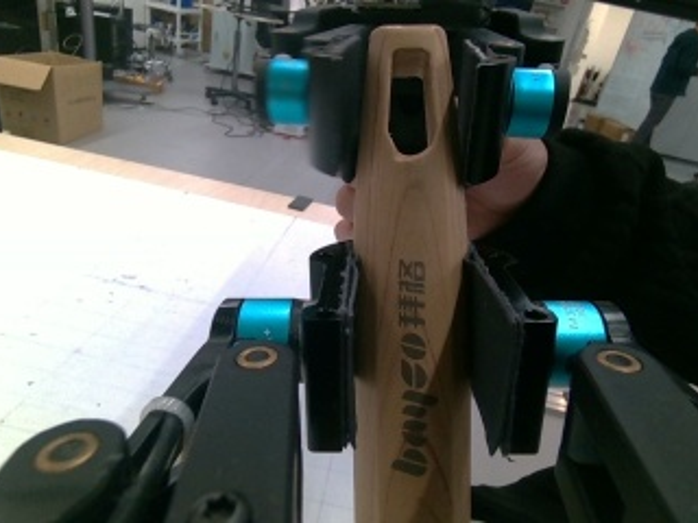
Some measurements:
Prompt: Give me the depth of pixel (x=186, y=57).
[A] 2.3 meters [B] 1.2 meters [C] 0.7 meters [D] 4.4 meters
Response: D

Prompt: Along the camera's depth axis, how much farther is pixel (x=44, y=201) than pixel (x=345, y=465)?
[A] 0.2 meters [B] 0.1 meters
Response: A

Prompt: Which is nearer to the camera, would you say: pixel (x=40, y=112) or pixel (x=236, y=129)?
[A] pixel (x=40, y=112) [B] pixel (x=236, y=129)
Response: A

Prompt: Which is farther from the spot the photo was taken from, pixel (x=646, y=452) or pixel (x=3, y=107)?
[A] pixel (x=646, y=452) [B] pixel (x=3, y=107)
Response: B

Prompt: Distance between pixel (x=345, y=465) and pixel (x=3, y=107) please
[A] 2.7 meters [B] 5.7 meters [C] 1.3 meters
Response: A

